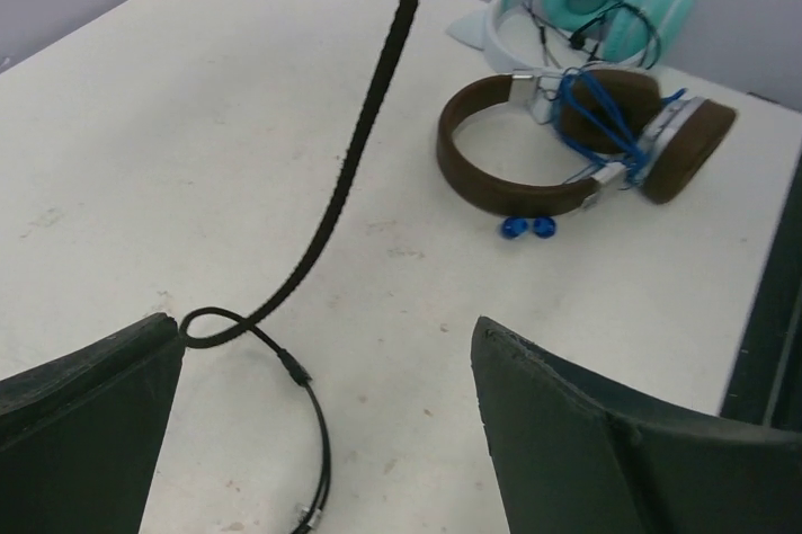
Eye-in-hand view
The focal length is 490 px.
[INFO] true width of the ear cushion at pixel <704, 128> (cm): 3.0
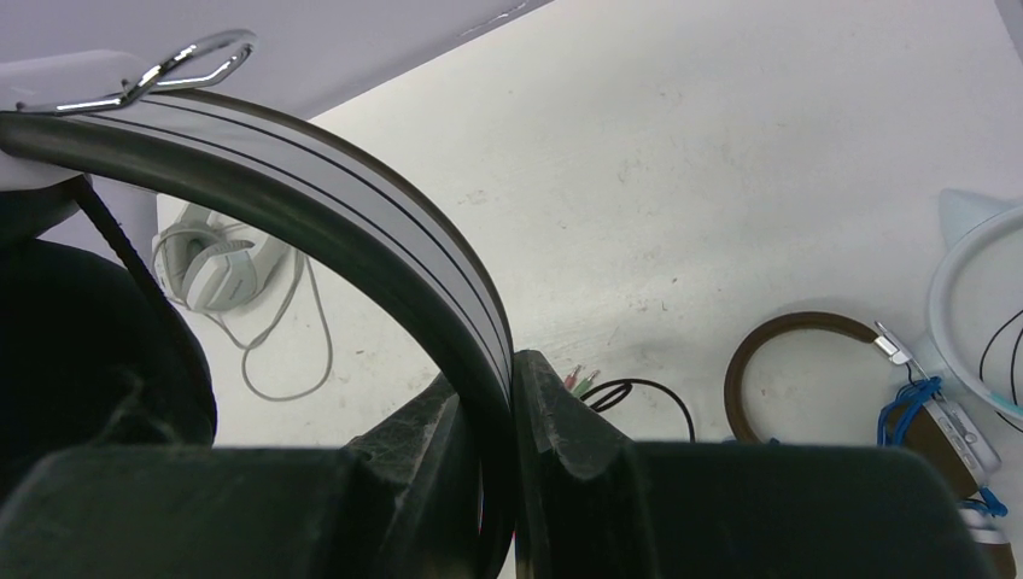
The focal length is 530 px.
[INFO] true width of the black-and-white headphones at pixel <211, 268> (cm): 10.8
